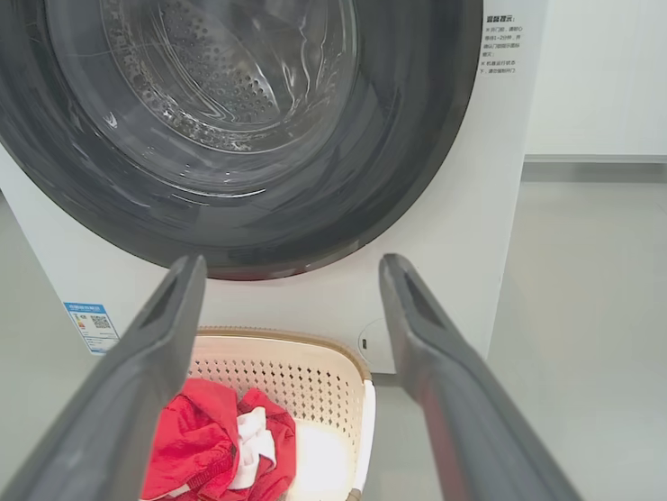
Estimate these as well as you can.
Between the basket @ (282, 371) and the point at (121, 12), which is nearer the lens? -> point at (121, 12)
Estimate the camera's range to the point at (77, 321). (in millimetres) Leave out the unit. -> 660
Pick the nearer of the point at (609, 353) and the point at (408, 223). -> point at (408, 223)
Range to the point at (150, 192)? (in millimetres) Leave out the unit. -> 499
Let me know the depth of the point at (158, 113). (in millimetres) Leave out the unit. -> 498
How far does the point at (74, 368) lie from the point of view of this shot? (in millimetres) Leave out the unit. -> 723
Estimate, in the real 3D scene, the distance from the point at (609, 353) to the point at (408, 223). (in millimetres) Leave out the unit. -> 393
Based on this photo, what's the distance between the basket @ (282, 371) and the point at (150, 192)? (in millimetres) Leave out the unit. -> 267
